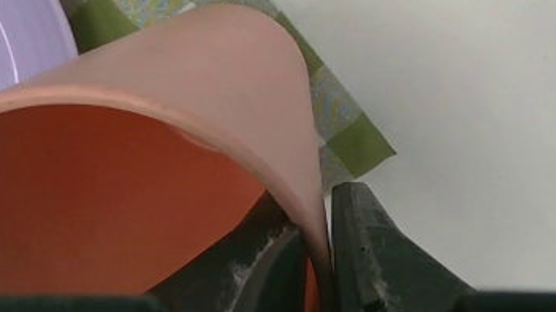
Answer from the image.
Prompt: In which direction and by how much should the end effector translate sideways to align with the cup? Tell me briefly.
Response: Maybe 6.8 cm to the left.

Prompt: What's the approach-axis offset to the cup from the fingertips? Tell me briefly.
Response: It's 1.8 cm.

